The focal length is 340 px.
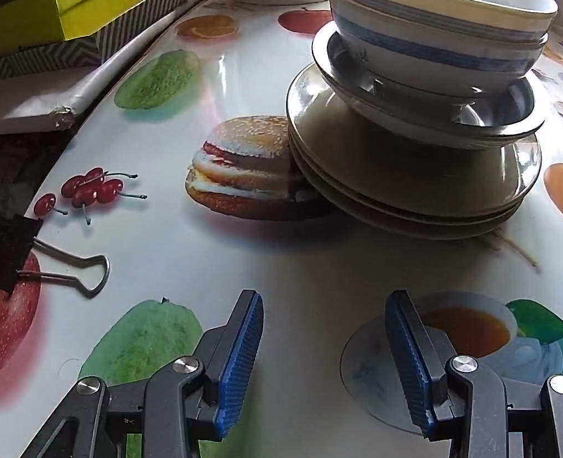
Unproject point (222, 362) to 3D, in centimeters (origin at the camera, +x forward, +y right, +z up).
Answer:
(8.4, -1.6, -3.5)

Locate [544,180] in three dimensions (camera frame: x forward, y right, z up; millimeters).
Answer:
(176, 175, 31)

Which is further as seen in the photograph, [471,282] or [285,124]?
[285,124]

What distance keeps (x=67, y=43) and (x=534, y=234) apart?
17.12 inches

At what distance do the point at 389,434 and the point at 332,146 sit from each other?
126 millimetres

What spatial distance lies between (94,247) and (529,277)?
0.750 feet

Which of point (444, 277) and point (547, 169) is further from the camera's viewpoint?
point (547, 169)

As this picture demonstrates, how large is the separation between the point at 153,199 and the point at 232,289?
2.84 inches

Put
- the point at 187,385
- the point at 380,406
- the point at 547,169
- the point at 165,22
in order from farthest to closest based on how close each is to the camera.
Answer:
the point at 165,22 → the point at 547,169 → the point at 380,406 → the point at 187,385

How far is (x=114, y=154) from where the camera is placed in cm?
20.2

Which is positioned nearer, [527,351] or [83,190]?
[527,351]

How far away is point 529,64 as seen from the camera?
4.02 inches

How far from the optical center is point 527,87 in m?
0.14

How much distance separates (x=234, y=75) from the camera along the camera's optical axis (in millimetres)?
246

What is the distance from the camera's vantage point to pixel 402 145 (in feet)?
0.49

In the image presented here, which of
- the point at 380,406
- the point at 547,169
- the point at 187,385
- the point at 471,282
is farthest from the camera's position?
the point at 547,169

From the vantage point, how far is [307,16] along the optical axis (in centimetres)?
31.9

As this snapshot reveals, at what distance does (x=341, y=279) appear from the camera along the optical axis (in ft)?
0.48

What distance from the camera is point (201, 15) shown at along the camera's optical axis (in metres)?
0.33

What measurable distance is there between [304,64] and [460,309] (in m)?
0.22

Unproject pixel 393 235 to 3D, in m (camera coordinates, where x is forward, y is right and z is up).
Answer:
(0.160, 0.055, -0.003)

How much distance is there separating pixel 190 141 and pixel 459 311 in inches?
7.07

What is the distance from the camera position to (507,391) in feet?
0.20
